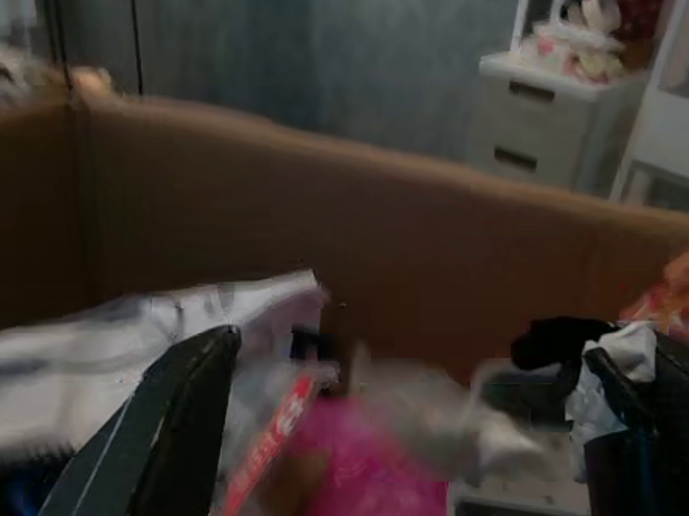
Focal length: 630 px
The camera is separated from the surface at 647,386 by 92 millimeters.
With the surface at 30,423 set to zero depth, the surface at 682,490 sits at -166 millimeters.
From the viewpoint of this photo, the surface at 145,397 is 84 millimeters away.
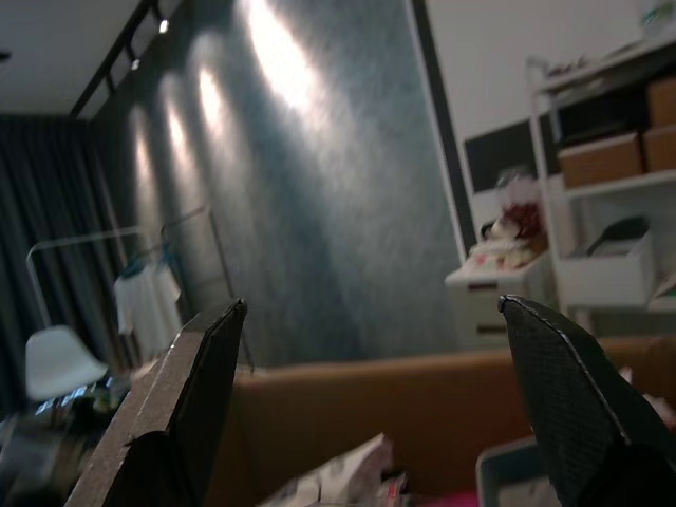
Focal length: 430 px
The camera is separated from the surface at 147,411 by 68 millimeters.
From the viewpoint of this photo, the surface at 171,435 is 65 millimeters away.
